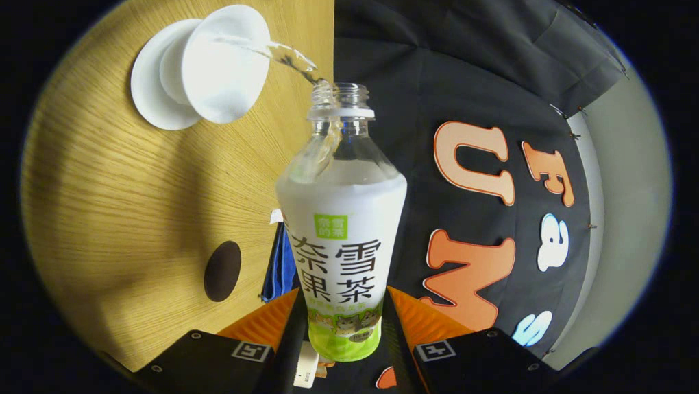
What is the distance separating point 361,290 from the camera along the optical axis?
0.314 ft

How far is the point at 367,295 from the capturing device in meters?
0.099

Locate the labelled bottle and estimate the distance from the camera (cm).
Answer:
[340, 229], 8.0 cm

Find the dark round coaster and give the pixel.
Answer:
(223, 270)

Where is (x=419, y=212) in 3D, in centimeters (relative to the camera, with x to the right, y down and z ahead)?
(19.2, 4.9, 58.2)

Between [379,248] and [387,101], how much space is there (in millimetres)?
632

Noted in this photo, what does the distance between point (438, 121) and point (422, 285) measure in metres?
0.547

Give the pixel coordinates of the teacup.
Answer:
(223, 64)

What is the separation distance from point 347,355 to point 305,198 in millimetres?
133

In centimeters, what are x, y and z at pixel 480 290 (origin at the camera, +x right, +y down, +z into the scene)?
(38.6, 31.2, 50.8)

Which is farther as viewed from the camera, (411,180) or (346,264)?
(411,180)

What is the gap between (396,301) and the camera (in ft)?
0.379

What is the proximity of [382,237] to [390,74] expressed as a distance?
0.701 m

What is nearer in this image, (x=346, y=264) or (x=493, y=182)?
(x=346, y=264)

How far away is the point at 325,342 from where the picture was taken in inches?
4.58

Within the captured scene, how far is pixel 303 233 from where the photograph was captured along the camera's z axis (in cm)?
8.5

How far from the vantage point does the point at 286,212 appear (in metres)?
0.086

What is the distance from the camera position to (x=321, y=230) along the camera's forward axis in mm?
81

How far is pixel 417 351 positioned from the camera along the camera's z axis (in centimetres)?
6.4
